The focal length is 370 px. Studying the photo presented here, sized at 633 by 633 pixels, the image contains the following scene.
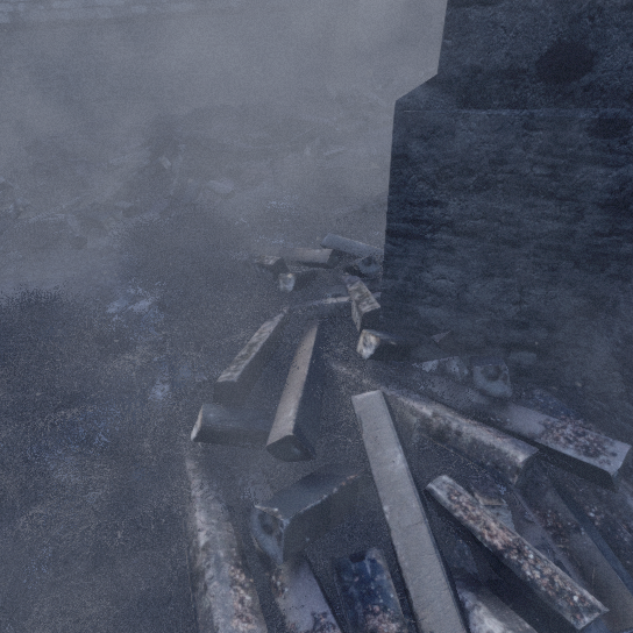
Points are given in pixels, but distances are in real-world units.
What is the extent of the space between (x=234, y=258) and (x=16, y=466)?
2.99 m

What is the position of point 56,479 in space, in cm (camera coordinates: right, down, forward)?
(-183, 115, 250)

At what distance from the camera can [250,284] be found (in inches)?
162

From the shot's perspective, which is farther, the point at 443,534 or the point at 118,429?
the point at 118,429

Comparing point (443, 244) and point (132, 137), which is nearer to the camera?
point (443, 244)

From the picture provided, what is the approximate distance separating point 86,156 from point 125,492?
800 cm

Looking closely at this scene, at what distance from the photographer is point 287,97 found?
13438 mm

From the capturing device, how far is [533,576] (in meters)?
1.90

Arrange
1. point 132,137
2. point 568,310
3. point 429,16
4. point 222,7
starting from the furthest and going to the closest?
point 429,16 → point 222,7 → point 132,137 → point 568,310

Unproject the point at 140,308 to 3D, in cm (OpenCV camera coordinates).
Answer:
(-213, -8, 439)

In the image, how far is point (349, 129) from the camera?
10.1 meters

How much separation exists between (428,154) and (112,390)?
320cm

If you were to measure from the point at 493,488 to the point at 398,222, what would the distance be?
1847 millimetres

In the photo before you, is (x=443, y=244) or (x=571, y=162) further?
(x=443, y=244)

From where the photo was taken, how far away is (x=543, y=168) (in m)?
2.10

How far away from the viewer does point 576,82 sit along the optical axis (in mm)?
1883

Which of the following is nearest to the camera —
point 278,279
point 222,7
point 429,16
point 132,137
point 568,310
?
point 568,310

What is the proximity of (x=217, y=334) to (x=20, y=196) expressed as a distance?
571 centimetres

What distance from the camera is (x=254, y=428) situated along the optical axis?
2.52 metres

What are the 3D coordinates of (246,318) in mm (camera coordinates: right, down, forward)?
(-767, 25, 3978)

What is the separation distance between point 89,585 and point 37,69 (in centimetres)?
1430

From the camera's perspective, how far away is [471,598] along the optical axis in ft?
6.34

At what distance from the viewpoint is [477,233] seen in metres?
2.44
